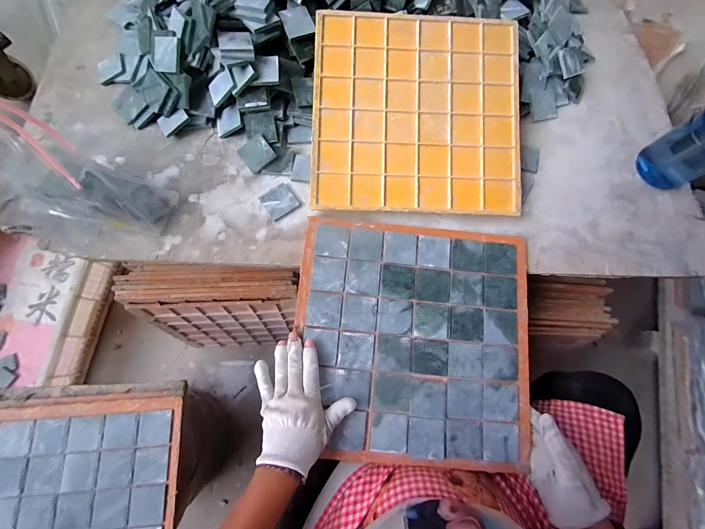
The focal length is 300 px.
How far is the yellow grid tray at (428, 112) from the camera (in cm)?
46.6
